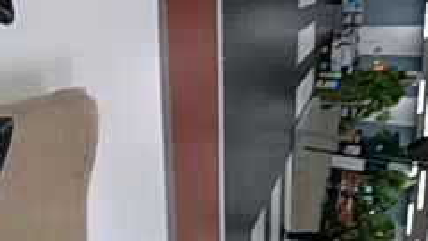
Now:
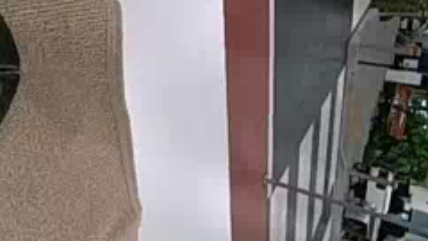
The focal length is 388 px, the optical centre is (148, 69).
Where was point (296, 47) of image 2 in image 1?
[245, 132]
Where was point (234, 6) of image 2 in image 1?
[185, 93]
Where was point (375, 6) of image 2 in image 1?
[317, 95]
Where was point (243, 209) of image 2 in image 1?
out of view
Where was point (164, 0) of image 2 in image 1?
[113, 102]
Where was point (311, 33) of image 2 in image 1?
[258, 119]
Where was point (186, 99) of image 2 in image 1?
[128, 178]
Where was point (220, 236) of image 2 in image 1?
out of view
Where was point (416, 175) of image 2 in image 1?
out of view
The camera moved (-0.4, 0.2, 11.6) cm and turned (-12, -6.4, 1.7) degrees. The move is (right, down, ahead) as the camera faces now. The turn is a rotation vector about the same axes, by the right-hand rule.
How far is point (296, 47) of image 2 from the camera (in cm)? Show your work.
In image 1: (245, 132)
Lens distortion: small
Corrected for the turn = (245, 132) rotated by (12, 6.4, -1.7) degrees = (292, 47)
Shift in x = 292 - 296 = -4 px, too small to triangulate
Depth by eye ≈ 370.1 cm
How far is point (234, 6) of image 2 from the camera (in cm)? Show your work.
In image 1: (185, 93)
Lens distortion: small
Corrected for the turn = (185, 93) rotated by (12, 6.4, -1.7) degrees = (230, 9)
Shift in x = 230 - 234 = -4 px, too small to triangulate
Depth by eye ≈ 255.2 cm
